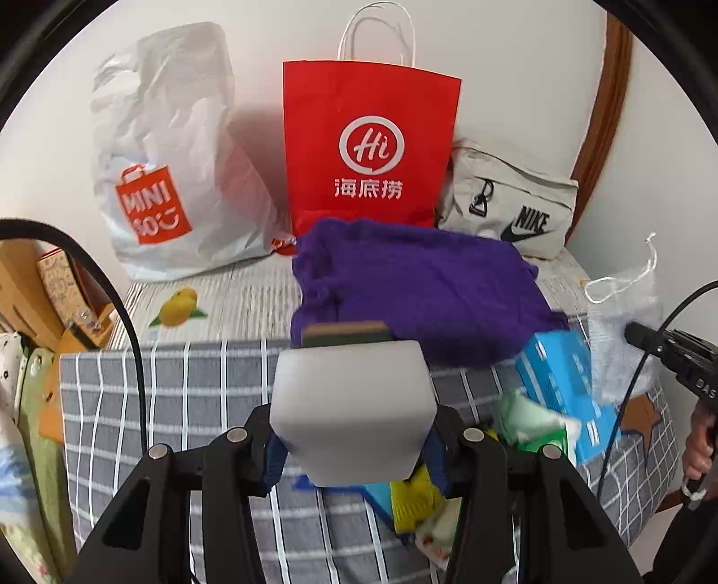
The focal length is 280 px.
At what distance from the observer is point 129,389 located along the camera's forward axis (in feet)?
0.728

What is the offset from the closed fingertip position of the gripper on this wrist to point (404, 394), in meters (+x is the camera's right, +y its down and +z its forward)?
(0.016, -0.009, -0.048)

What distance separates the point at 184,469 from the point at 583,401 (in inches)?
13.08

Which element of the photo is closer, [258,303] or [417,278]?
[258,303]

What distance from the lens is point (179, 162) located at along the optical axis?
20.9 cm

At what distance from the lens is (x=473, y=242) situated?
414mm

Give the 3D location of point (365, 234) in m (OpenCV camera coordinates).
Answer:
(0.017, -0.115, 0.406)

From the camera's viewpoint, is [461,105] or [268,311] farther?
[461,105]

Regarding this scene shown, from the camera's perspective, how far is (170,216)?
0.814ft

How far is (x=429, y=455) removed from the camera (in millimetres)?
87

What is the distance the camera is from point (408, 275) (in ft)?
1.245

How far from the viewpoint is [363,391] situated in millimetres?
83

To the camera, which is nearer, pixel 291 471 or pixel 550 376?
pixel 291 471

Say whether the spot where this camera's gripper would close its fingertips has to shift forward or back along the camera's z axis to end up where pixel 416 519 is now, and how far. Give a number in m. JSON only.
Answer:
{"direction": "forward", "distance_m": 0.029}

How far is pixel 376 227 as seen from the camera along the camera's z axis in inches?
15.82

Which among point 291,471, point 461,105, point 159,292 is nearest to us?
point 291,471

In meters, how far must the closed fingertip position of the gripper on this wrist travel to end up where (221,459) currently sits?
0.077

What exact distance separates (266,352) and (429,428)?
220 millimetres

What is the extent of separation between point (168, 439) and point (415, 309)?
0.317m

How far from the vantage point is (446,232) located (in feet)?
1.346

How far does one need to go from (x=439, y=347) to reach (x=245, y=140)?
0.429 meters

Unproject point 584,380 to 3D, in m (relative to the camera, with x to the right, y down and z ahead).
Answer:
(0.258, 0.079, 0.221)

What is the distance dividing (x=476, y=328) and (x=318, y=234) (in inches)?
9.60

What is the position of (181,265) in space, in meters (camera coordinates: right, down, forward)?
(-0.234, -0.061, 0.318)

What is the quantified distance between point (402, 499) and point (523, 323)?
0.900 feet

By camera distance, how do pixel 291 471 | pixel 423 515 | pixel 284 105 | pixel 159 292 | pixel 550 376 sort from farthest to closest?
pixel 159 292
pixel 284 105
pixel 550 376
pixel 291 471
pixel 423 515

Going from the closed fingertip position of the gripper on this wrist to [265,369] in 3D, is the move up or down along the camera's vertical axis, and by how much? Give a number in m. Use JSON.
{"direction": "down", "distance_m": 0.024}
